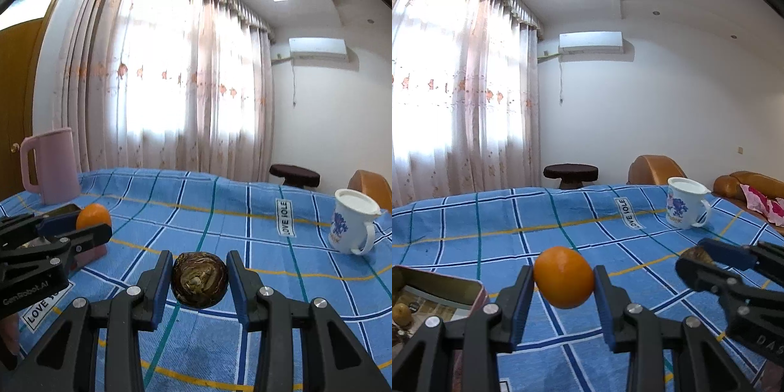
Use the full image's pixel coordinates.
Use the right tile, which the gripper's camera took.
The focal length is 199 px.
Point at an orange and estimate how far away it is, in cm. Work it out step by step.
Position in the image: (564, 277)
Edge pixels: (541, 294), (585, 260)
Apparent span = sqrt((585 - 541)^2 + (294 - 260)^2) = 56 px
Real span ≈ 3.2 cm
Distance = focal length * real span / apparent span = 199 * 3.2 / 56 = 11.4 cm
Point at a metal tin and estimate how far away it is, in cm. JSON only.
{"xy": [438, 281], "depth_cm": 18.4}
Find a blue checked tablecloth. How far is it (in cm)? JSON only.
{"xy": [491, 233], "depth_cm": 35.6}
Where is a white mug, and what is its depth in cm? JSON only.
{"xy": [686, 203], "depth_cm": 35.8}
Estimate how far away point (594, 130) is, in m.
2.279
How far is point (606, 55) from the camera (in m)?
1.816
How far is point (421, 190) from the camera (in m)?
0.976
